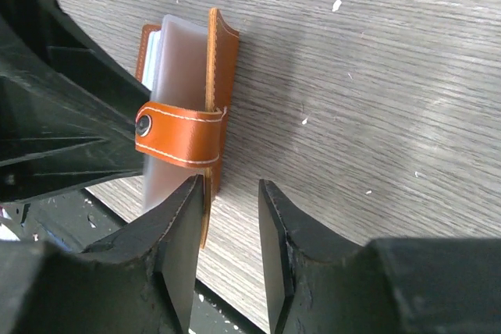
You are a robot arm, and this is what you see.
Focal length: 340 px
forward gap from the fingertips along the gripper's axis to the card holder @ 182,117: 0.01 meters
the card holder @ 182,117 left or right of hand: left
